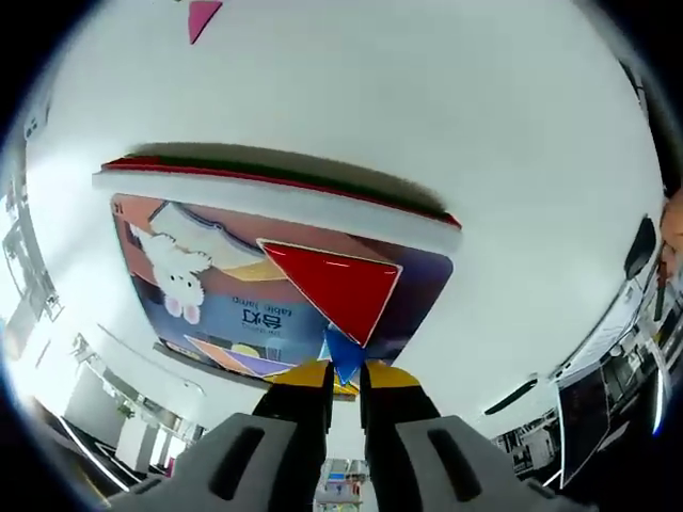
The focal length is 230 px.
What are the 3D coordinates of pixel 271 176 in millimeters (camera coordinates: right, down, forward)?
(-35, -38, 97)

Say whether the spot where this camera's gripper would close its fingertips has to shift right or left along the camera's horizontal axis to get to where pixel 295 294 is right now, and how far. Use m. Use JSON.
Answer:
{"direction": "left", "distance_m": 0.036}

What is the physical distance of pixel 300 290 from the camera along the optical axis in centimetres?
10.6

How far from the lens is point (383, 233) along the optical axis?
89mm

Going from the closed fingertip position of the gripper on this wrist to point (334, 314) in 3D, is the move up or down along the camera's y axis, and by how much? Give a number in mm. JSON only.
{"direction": "up", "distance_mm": 26}

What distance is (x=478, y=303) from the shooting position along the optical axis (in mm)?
135

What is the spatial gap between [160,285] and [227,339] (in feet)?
0.193

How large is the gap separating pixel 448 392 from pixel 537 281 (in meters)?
0.167

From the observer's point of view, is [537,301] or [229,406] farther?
[229,406]

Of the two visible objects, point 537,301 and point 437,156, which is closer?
point 437,156

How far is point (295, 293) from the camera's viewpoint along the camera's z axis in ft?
0.353

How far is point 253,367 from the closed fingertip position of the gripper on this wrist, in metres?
0.089

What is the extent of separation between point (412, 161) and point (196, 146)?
0.353 feet

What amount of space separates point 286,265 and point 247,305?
39mm

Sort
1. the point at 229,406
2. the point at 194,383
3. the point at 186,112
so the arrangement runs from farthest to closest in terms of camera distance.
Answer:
1. the point at 229,406
2. the point at 194,383
3. the point at 186,112

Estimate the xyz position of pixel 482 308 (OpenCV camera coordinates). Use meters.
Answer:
(0.099, 0.037, 0.138)

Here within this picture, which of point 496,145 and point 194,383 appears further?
point 194,383

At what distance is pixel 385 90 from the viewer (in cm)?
7.5

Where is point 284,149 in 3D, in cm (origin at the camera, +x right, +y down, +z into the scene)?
(-2.7, -4.9, 9.0)

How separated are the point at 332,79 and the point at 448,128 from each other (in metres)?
0.056

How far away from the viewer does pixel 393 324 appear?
0.121 meters

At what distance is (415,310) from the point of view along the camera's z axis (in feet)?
0.379

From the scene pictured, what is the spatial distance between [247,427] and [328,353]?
0.085 m

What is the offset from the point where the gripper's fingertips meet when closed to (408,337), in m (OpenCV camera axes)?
(0.027, -0.006, 0.001)

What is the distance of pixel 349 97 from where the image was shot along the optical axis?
7.8cm

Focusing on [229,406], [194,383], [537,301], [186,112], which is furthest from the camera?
[229,406]

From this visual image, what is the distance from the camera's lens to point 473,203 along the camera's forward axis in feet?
0.328
